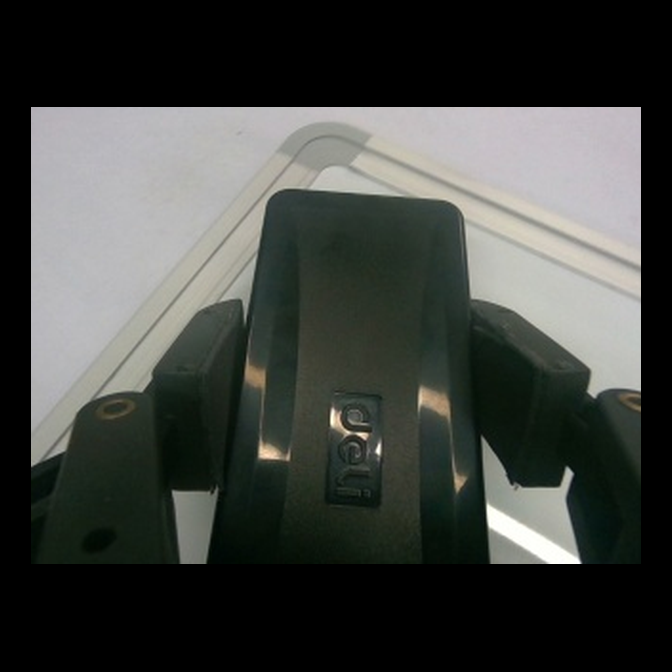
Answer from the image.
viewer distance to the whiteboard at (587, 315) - 130 millimetres.
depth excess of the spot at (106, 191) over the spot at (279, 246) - 54 millimetres.
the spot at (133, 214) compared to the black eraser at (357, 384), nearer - The black eraser at (357, 384).
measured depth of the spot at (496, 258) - 137 millimetres.
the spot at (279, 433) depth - 74 millimetres.
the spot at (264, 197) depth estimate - 145 millimetres.
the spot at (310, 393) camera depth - 76 millimetres.
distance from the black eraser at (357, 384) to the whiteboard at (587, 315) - 92 millimetres.
